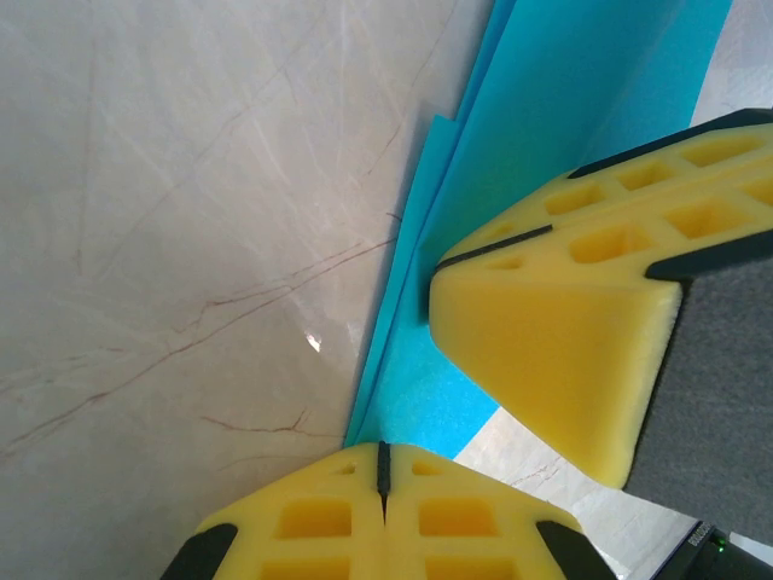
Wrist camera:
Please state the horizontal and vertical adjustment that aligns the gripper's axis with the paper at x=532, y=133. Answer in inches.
right 1.1, up 2.3
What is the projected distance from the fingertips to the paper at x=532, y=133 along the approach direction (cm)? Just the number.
2.8
